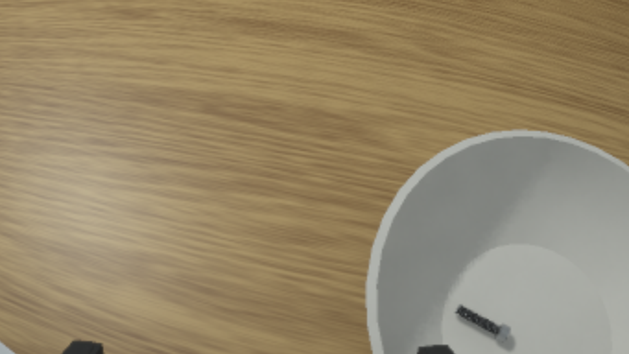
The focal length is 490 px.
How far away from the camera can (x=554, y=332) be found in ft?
0.517

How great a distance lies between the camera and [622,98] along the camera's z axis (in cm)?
23.6

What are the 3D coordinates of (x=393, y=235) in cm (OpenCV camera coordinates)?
(2.5, 1.8, 14.9)

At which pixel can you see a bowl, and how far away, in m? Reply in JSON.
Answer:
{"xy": [557, 288], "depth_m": 0.168}

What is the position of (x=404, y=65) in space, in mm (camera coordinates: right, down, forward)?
(47, -57, 241)

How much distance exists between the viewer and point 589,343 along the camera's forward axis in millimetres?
155

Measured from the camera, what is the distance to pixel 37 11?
0.274 metres

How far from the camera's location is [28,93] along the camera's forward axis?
0.751 ft

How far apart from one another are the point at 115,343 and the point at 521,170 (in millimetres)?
163

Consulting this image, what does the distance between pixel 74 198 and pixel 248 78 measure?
0.100m

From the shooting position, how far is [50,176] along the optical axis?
197 millimetres

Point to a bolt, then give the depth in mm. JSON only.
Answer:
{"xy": [484, 323], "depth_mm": 156}

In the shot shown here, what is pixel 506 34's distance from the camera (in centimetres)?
26.1

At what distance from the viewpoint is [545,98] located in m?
0.231
